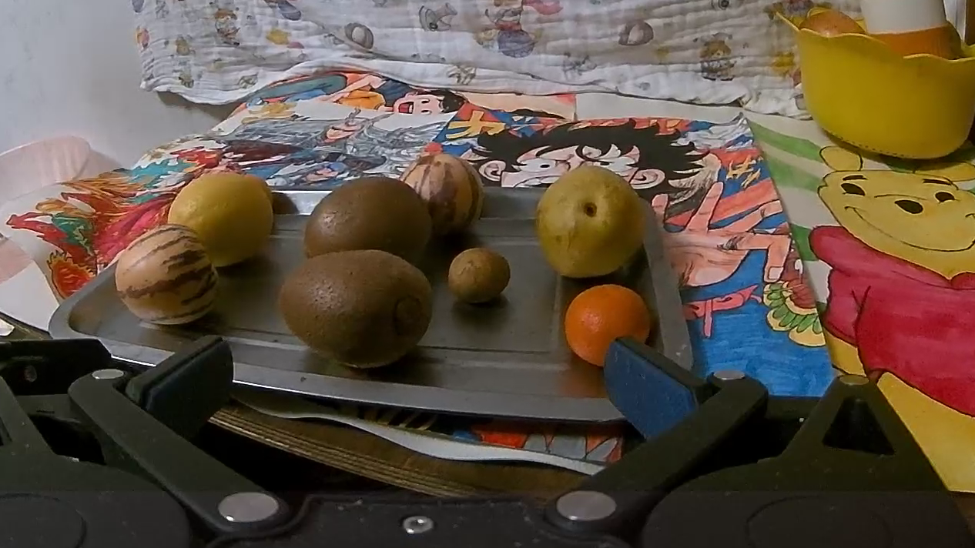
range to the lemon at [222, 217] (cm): 30.7
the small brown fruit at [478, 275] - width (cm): 3.0
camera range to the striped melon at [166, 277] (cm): 24.8
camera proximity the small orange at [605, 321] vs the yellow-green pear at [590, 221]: small orange
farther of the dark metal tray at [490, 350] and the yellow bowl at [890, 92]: yellow bowl
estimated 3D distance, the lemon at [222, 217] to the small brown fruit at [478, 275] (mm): 146
